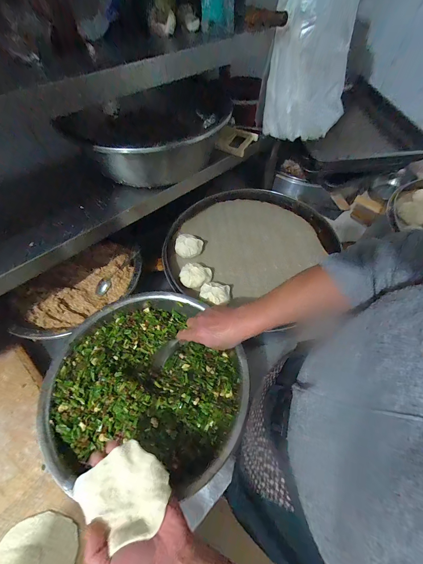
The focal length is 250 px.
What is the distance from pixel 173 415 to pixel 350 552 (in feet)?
1.030

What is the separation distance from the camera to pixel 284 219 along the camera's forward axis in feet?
2.767

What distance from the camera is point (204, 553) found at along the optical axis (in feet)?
0.942

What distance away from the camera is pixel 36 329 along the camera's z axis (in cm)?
57.5

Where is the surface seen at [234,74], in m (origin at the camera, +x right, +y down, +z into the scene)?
(0.069, -0.628, 0.743)

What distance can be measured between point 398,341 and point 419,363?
2.9 centimetres

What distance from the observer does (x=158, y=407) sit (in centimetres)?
45.4

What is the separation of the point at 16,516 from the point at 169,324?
43.2 cm

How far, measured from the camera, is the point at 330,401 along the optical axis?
0.890 ft

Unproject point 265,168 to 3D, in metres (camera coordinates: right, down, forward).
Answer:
(0.198, -0.415, 0.898)

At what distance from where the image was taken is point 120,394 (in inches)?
18.59

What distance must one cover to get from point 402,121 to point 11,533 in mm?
1467

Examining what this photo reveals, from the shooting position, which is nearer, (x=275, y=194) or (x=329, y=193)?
(x=275, y=194)

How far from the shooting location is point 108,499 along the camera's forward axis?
1.037 feet

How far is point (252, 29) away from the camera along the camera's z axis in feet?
1.764

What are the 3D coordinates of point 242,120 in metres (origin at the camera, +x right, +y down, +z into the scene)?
(0.095, -0.503, 0.763)

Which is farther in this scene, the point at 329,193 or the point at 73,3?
the point at 329,193

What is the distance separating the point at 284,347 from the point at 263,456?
31.1cm

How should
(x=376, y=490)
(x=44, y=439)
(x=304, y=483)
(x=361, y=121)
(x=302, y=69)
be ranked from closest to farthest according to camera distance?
(x=376, y=490)
(x=304, y=483)
(x=44, y=439)
(x=302, y=69)
(x=361, y=121)

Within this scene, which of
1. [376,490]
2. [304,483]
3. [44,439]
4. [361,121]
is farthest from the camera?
[361,121]

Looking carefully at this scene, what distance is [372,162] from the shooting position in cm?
79.5

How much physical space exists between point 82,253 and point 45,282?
116mm

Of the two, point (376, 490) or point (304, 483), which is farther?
point (304, 483)
